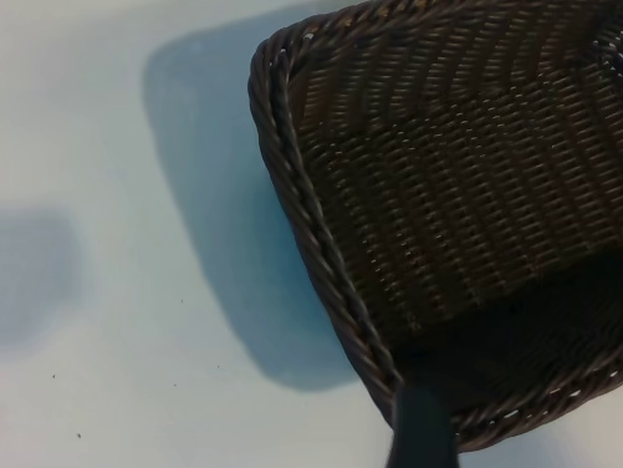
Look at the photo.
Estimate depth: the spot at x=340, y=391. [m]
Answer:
The range from the camera to the spot at x=340, y=391 is 0.354 metres.
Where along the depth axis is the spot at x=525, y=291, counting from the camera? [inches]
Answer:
Along the camera's viewing axis, the spot at x=525, y=291 is 15.1 inches out.
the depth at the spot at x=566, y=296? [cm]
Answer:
The distance from the camera to the spot at x=566, y=296 is 37.2 centimetres.
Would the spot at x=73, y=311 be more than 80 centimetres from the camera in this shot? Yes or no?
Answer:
No.
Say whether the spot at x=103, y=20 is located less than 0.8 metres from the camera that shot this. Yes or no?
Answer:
Yes.
